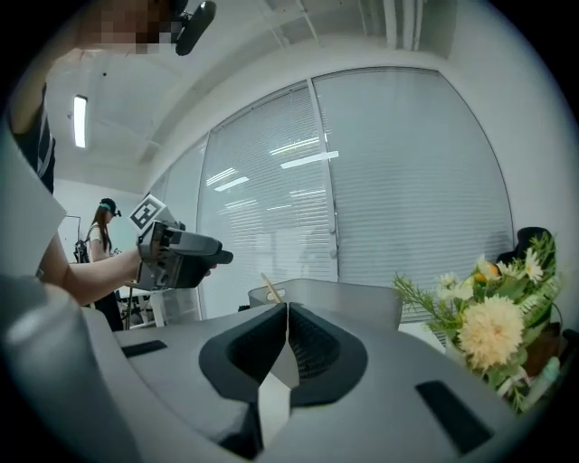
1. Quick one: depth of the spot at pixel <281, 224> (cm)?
74.3cm
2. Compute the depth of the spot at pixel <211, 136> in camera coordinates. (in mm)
1186mm
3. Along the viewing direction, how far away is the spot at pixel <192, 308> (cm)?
106.9cm
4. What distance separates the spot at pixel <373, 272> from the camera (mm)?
541mm
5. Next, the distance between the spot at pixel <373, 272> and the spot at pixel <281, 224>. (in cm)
51.2cm
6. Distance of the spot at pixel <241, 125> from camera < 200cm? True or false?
True
